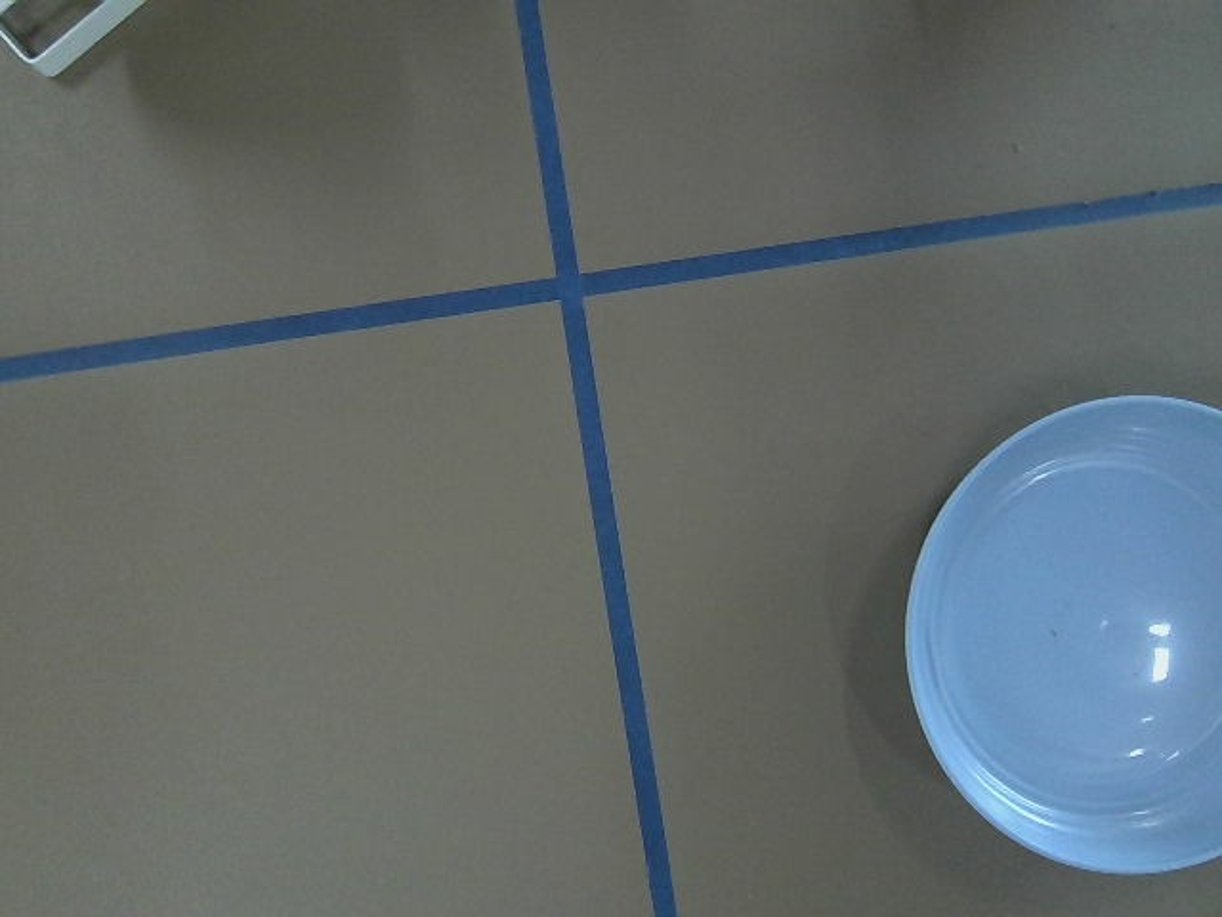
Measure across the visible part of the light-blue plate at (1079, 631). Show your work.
Physical size ≈ 19.4 cm
Edges: (1063, 409), (1063, 862)
Size in the image = 862 - 409 = 453 px
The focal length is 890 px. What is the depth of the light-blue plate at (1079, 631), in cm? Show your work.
Distance from the camera = focal length * physical size / size in the image = 890 * 19.4 / 453 = 38.1 cm
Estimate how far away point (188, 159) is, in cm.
37.7
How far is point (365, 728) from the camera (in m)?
0.385
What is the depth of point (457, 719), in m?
0.387
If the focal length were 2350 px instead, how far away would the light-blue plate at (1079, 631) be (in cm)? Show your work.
Distance from the camera = focal length * physical size / size in the image = 2350 * 19.4 / 453 = 100.6 cm
